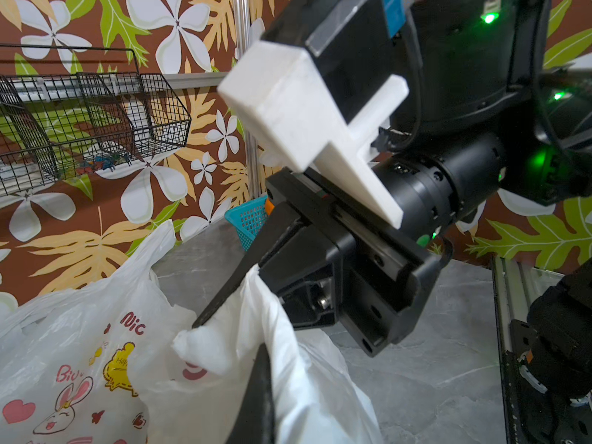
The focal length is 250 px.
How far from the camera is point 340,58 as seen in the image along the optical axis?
0.067 m

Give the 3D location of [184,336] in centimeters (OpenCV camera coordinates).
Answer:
(-5.2, 5.0, 11.2)

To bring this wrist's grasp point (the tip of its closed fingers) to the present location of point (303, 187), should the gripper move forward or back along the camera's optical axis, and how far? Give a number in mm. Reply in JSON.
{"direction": "forward", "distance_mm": 44}

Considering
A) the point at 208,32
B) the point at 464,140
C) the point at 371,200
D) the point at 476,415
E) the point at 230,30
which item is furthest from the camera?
the point at 230,30

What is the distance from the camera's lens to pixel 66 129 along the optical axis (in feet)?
1.355

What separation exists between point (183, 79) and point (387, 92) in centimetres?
65.0

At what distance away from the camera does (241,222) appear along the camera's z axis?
63.5cm

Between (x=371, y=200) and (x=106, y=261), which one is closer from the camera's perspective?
(x=371, y=200)

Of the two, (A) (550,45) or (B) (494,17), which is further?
(A) (550,45)

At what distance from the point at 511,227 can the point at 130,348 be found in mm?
805

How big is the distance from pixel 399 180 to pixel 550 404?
0.446 metres

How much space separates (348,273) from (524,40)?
128 mm

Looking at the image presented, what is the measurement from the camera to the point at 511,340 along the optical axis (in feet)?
1.494

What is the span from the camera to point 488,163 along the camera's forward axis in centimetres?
15.8

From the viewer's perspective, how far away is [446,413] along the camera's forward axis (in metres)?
0.360

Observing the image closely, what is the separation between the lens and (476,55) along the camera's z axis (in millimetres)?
119

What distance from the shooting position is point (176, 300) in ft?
1.655

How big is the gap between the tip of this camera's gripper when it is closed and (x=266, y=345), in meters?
0.010

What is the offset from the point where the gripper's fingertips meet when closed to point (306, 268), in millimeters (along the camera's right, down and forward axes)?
(14, -30, 15)

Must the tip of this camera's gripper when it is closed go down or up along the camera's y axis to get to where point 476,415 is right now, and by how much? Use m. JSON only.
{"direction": "down", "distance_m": 0.192}

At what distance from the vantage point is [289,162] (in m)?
0.077

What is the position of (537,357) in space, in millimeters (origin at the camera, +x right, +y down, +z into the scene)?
(339, 180, 391)

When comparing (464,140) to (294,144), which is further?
(464,140)

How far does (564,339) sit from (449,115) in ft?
1.227

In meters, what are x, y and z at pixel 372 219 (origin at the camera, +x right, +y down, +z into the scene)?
(0.034, -0.001, 0.118)

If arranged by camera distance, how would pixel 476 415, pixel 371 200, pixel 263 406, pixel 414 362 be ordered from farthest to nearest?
pixel 414 362
pixel 476 415
pixel 371 200
pixel 263 406
